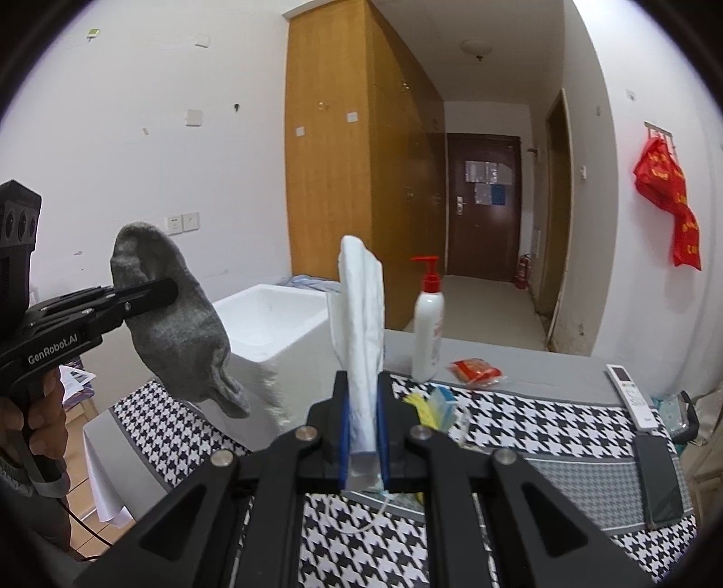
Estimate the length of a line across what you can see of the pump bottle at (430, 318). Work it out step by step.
Actual span ≈ 4.6 cm
Edges: (413, 318), (443, 319)
Apparent span = sqrt((443 - 413)^2 + (319 - 318)^2) = 30 px
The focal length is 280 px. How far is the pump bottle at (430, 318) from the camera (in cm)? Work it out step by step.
Depth = focal length * actual span / apparent span = 280 * 4.6 / 30 = 42.9 cm
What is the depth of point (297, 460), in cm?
6.8
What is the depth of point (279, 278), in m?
1.720
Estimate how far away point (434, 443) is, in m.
0.074
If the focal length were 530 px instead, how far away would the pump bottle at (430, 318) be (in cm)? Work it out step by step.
Depth = focal length * actual span / apparent span = 530 * 4.6 / 30 = 81.3 cm
